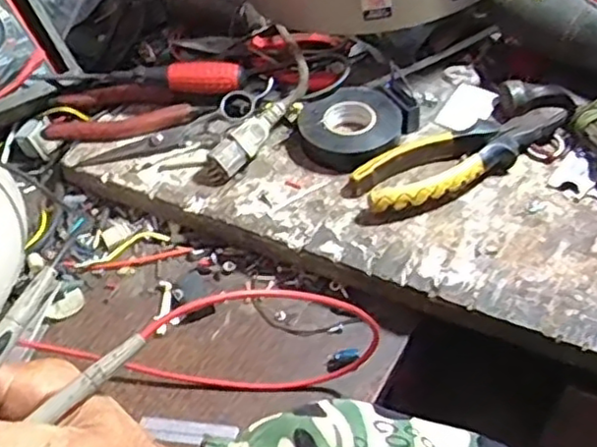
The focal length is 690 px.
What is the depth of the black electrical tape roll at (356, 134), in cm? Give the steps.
Edge pixels: (296, 126), (403, 126)
Real size parallel to the image plane ≈ 8.0 cm
Size in pixels = 403 - 296 = 107 px
Distance from the camera = focal length · real size / size in pixels = 690 · 8.0 / 107 = 51.6 cm
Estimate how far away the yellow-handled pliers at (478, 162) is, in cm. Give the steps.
Edge pixels: (346, 187), (572, 112)
Real size parallel to the image plane ≈ 16.7 cm
Size in pixels = √((572 - 346)² + (187 - 112)²) = 238 px
Distance from the camera = focal length · real size / size in pixels = 690 · 16.7 / 238 = 48.4 cm
